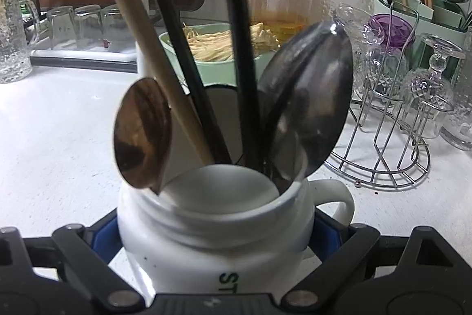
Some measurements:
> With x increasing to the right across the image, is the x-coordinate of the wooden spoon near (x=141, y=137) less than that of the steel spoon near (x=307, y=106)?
yes
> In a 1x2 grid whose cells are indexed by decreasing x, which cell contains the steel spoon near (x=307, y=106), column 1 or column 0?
column 0
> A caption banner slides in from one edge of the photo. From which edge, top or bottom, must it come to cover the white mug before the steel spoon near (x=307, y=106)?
bottom
